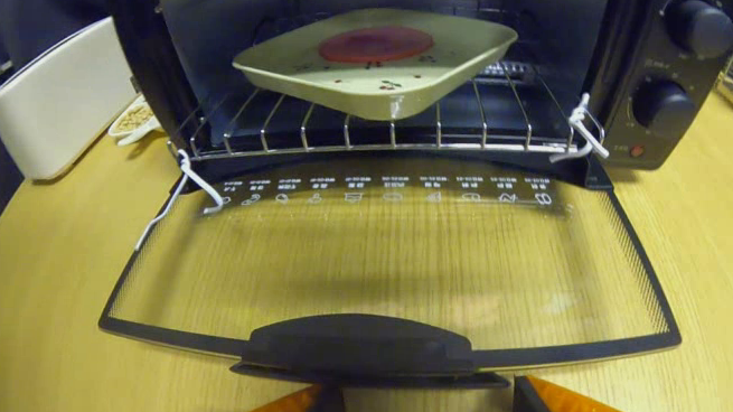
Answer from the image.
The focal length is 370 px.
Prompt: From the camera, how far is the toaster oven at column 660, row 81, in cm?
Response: Approx. 14.0 centimetres

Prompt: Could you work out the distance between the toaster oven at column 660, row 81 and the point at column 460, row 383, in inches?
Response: Approx. 8.2 inches

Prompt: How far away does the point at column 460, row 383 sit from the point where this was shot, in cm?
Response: Approx. 13.9 centimetres

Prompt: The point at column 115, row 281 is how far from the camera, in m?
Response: Approx. 0.214 metres

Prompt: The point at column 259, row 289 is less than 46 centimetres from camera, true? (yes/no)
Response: Yes

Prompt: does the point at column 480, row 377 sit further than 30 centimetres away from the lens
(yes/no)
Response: No

